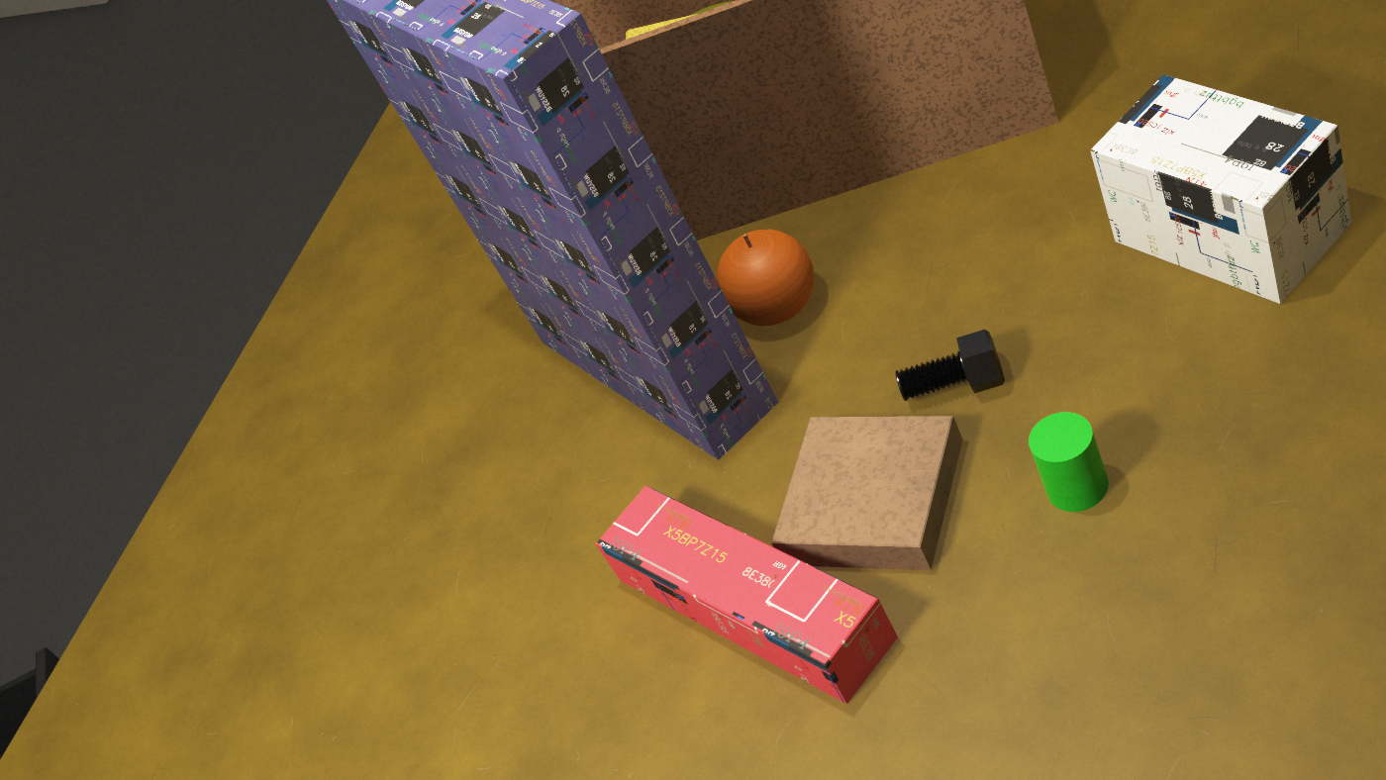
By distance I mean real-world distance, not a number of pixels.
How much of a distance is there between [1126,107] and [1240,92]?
7.3 cm

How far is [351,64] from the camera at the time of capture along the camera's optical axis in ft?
9.750

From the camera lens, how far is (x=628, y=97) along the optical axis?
113.1cm

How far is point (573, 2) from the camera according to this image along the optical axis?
1.372 m

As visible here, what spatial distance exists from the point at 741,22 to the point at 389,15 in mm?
247

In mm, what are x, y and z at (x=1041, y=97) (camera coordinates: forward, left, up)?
(1148, -230, 193)

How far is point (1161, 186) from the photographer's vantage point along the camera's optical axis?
994 millimetres

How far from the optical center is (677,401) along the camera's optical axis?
3.437 ft

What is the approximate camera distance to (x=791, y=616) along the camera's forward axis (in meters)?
0.925

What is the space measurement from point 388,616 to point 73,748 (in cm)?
22.6

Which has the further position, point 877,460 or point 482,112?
point 877,460

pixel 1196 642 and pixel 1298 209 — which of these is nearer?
pixel 1196 642

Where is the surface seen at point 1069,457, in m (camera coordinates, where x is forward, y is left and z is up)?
(0.920, -0.199, -0.036)

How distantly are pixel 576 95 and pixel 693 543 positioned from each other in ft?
0.858

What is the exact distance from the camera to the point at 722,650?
3.207ft

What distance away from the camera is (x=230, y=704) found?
1090mm

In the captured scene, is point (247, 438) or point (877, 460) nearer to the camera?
point (877, 460)
